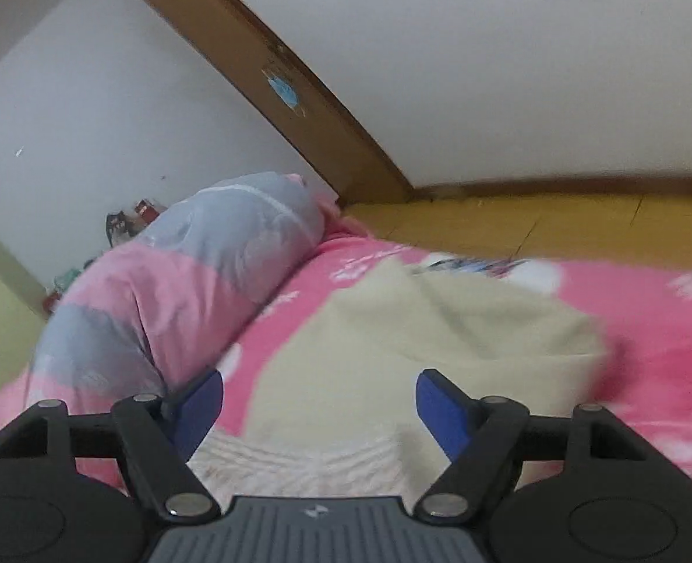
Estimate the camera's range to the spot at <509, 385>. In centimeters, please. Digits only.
21.8
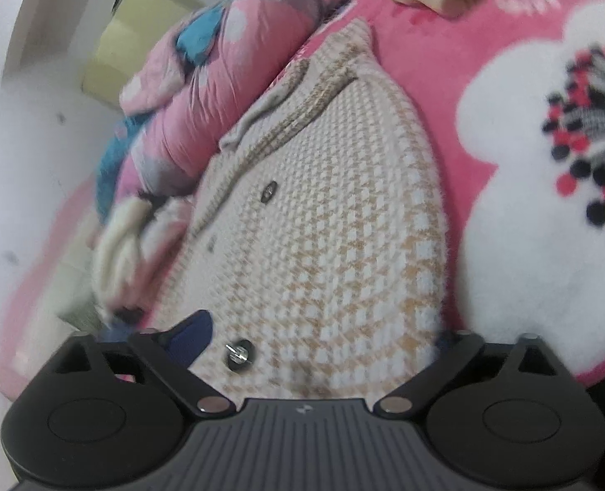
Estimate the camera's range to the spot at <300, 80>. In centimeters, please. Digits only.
45.4
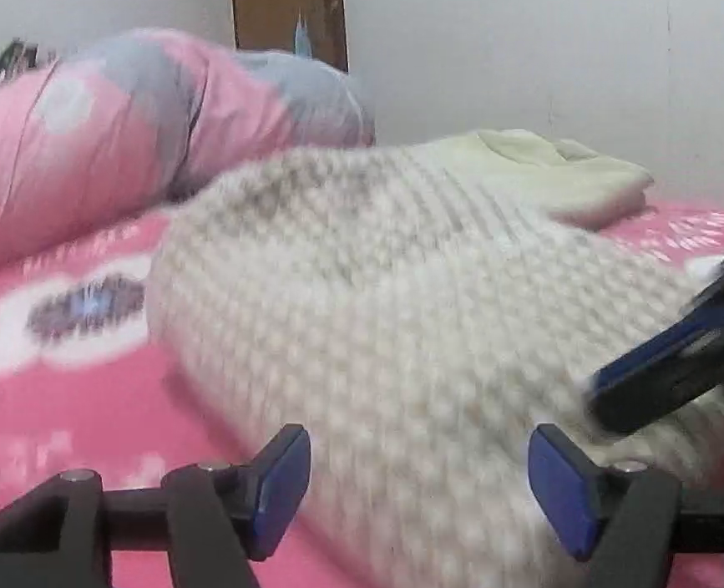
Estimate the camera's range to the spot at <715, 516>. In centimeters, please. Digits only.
8.4
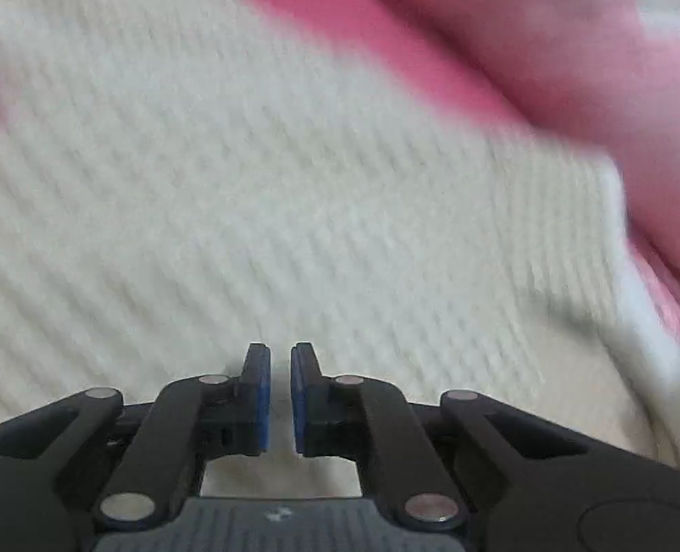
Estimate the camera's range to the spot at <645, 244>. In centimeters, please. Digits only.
43.2
